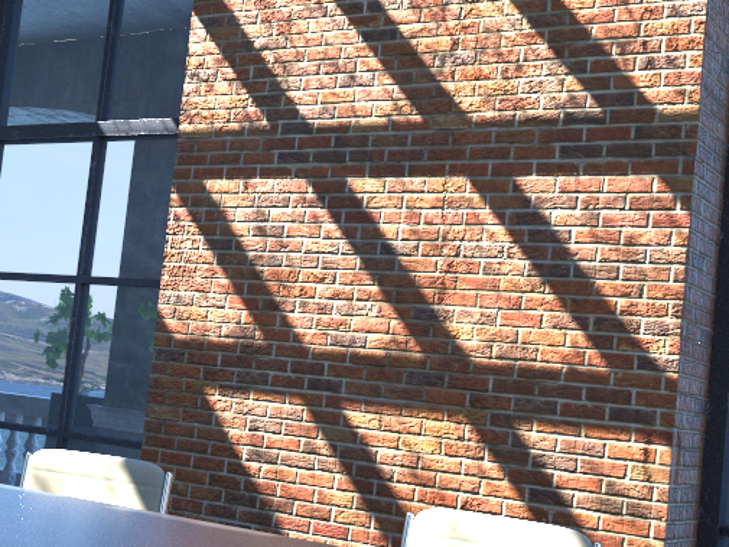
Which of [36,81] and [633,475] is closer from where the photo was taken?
[633,475]

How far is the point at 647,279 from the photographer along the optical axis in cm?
480

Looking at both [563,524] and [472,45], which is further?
[472,45]

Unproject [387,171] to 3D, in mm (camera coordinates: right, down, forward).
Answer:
(94, -431, 5412)

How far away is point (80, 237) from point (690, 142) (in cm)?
346

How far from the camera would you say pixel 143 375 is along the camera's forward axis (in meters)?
6.53

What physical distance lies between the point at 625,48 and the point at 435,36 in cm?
82

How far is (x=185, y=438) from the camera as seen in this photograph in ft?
18.8

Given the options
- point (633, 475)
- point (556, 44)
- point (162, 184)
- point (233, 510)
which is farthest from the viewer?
point (162, 184)

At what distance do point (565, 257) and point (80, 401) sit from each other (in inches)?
117

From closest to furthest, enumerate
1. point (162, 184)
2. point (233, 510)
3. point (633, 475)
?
1. point (633, 475)
2. point (233, 510)
3. point (162, 184)

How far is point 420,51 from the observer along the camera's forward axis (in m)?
5.41

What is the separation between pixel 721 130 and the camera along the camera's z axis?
505cm

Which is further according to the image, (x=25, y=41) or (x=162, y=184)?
(x=25, y=41)

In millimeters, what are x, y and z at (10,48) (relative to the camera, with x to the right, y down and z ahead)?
(-2075, -1324, 7370)

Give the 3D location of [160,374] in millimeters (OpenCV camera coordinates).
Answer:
(-942, 468, 5859)

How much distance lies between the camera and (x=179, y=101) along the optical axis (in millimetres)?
6663

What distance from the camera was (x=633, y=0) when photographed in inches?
196

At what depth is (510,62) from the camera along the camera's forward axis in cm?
520

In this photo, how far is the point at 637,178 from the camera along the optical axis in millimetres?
4868

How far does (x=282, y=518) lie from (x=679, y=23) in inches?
100

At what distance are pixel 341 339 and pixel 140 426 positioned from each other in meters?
1.59

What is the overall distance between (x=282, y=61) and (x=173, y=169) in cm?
114
